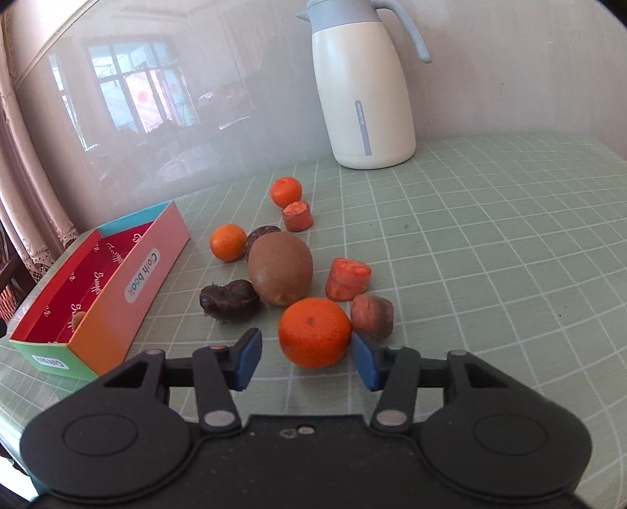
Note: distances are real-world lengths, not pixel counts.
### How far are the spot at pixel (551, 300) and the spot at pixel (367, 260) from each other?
156 millimeters.

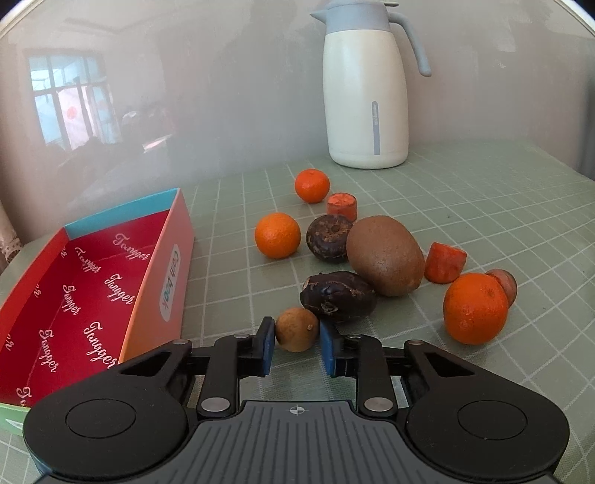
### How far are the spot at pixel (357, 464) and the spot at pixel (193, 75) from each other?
512 millimeters.

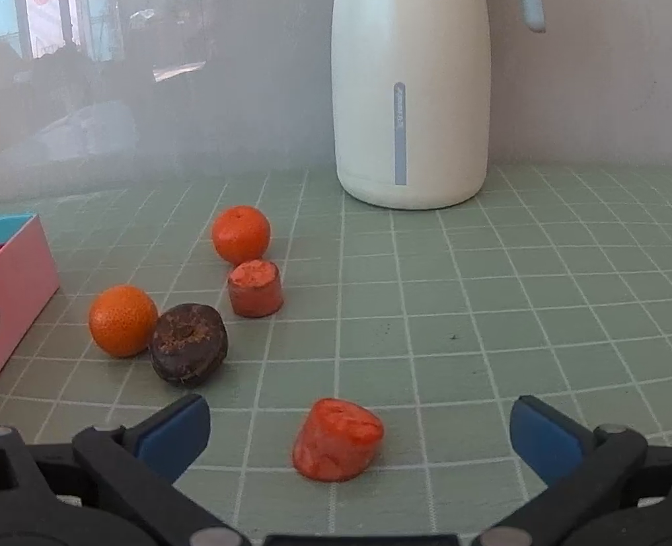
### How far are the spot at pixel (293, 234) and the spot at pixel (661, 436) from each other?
276 millimeters.

